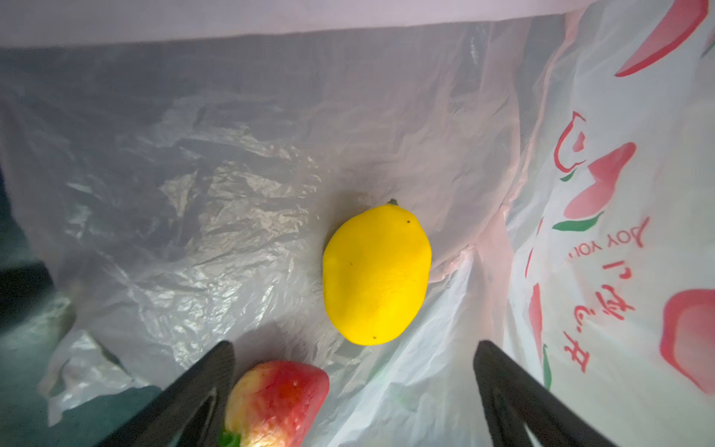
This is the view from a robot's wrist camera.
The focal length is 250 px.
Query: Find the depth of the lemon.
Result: around 0.133 m
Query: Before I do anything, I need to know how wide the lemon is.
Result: around 0.069 m
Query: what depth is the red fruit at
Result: around 0.133 m
